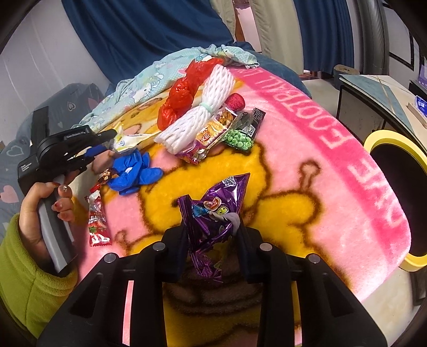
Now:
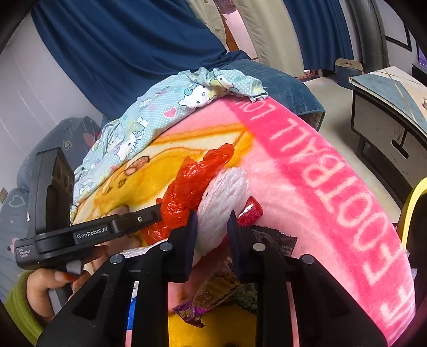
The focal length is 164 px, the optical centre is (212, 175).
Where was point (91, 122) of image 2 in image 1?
[97, 89]
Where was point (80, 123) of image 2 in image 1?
[86, 88]
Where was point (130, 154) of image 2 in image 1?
[144, 98]
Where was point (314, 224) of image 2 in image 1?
[279, 114]
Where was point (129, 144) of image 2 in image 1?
[145, 90]
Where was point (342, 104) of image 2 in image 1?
[333, 102]
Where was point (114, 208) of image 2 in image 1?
[126, 128]
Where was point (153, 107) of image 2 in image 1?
[169, 65]
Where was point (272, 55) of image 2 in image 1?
[276, 51]
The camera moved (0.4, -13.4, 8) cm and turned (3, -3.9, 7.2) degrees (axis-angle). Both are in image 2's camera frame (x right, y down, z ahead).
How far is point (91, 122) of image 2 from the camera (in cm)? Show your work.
In image 1: (97, 89)
Lens distortion: too large to triangulate
Depth ~ 121.5 cm
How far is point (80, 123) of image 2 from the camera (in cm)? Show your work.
In image 1: (86, 88)
Lens distortion: too large to triangulate
Depth ~ 107.5 cm
